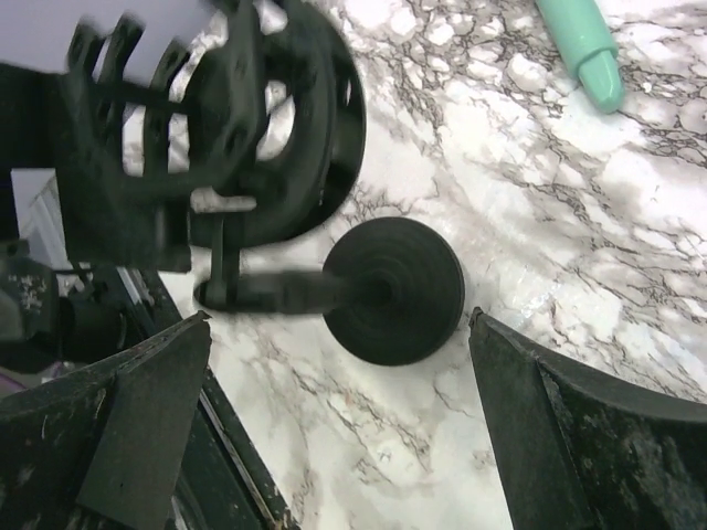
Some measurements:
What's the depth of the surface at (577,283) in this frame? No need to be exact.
28 cm
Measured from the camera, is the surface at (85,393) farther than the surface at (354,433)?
nope
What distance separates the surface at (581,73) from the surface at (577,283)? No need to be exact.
15 cm
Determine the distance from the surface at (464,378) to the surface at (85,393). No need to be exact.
25 cm
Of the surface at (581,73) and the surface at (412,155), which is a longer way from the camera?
the surface at (412,155)
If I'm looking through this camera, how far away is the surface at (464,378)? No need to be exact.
30 cm
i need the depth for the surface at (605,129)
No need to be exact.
30 cm
